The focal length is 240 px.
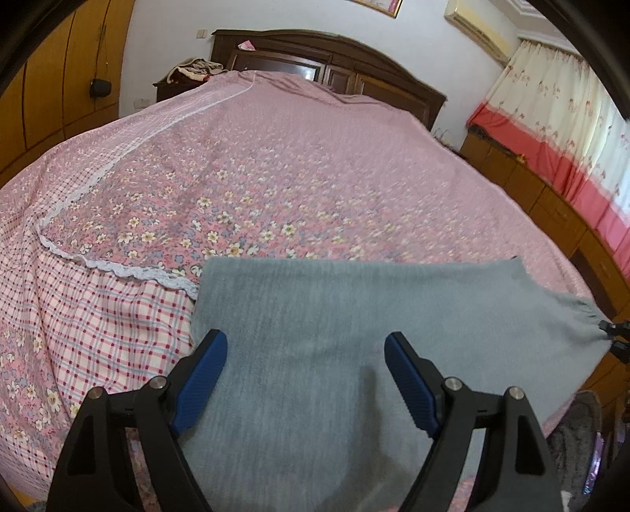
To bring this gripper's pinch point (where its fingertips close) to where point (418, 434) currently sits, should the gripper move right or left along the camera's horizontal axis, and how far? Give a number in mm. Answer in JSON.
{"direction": "right", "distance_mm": 70}

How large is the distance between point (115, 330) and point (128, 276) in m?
0.037

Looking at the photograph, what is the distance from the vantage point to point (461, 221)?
32.5 centimetres

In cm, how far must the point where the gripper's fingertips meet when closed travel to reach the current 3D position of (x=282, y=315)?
1.8

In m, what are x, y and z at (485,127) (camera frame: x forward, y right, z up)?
(1.710, 1.971, 1.537)

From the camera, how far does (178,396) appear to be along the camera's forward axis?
2.55 inches

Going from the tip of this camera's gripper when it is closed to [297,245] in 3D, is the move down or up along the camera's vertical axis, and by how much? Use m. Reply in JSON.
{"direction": "up", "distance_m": 0.053}

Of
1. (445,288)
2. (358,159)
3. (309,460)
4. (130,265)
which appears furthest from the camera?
(358,159)

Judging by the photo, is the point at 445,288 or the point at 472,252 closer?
the point at 445,288

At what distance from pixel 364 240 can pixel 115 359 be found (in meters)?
0.215

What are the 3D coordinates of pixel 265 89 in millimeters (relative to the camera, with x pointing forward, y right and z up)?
(1108, -215, 1035)

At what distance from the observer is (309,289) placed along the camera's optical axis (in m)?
0.158

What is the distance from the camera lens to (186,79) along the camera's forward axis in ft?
3.911

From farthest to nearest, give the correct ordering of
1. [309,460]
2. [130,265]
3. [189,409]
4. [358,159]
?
[358,159] → [130,265] → [309,460] → [189,409]

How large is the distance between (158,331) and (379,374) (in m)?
0.130

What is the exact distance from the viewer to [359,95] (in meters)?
1.572

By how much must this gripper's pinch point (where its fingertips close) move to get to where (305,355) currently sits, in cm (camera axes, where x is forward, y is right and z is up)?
(-0.2, 0.1, -1.3)

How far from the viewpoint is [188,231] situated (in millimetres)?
170

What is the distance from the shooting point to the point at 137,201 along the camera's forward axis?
0.597 feet

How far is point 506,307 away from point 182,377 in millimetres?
295

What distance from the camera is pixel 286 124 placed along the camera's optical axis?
0.480 metres

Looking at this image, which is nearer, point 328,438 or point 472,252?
point 328,438

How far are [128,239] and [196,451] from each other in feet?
0.501

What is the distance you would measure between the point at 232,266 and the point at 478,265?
265mm

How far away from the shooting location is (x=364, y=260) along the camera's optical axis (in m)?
0.195

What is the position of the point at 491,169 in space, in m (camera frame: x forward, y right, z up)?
(1.731, 1.895, 1.006)

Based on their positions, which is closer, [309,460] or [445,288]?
[309,460]
